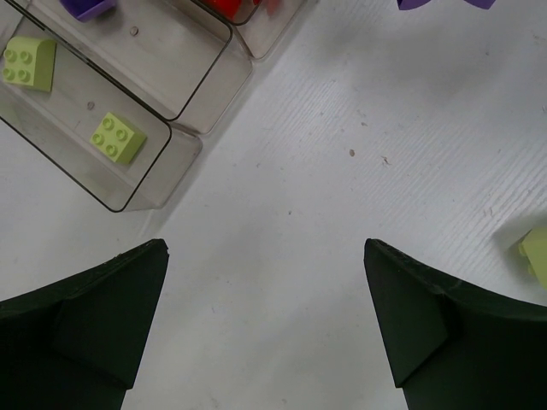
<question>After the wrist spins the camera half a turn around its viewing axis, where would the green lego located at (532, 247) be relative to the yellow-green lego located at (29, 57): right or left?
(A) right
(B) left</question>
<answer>(B)</answer>
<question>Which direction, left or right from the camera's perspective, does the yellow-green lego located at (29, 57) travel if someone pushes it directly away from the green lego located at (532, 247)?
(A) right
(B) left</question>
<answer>(B)</answer>
